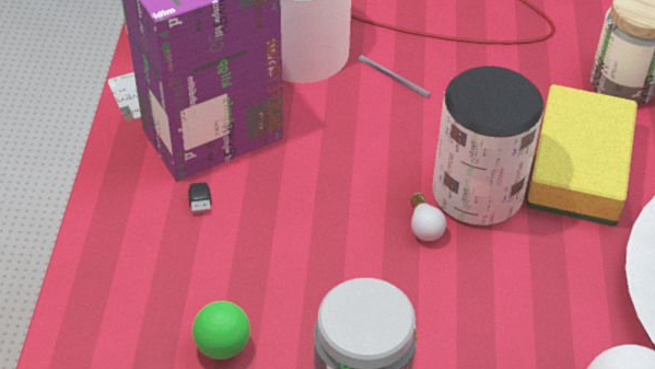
Input: What's the depth of the sponge at (583, 156) in this frame? Use a full sentence.
Output: The sponge at (583, 156) lies at roughly 86.5 cm from the camera.
Input: What's the depth of the jar at (635, 44) in this frame? Use a full sentence.
Output: The jar at (635, 44) lies at roughly 89.3 cm from the camera.
Input: What's the depth of the spot at (653, 226) in this frame? Use a full sentence.
Output: The spot at (653, 226) lies at roughly 84.2 cm from the camera.
Input: What's the depth of the spot at (209, 26) in this frame? Use a full sentence.
Output: The spot at (209, 26) lies at roughly 78.8 cm from the camera.
Input: What's the depth of the spot at (230, 8) in this frame? Use a full sentence.
Output: The spot at (230, 8) lies at roughly 78.6 cm from the camera.
Input: What's the depth of the spot at (325, 96) in this frame? Use a full sentence.
Output: The spot at (325, 96) lies at roughly 95.3 cm from the camera.
Input: Give me the depth of the spot at (351, 25). Use a full sentence.
Output: The spot at (351, 25) is at a depth of 101.5 cm.
